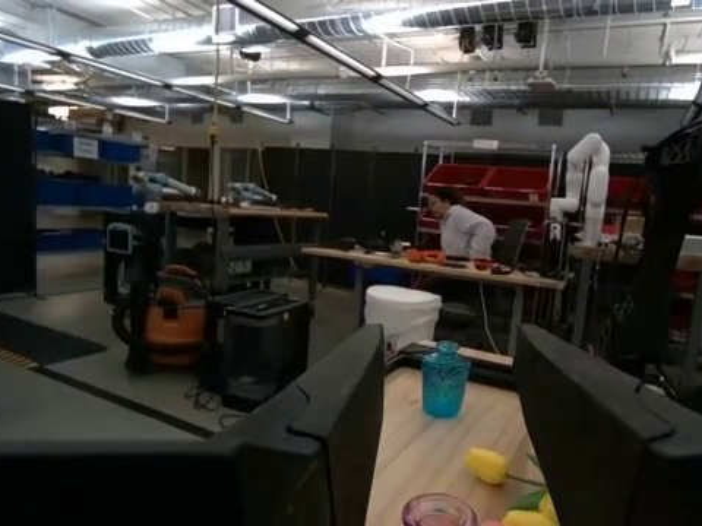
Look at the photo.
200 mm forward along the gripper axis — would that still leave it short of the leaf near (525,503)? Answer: yep
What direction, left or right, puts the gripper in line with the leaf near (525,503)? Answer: right
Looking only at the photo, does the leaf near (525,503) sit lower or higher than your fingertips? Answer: lower
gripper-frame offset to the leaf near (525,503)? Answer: right by 98 mm, down by 318 mm and forward by 257 mm
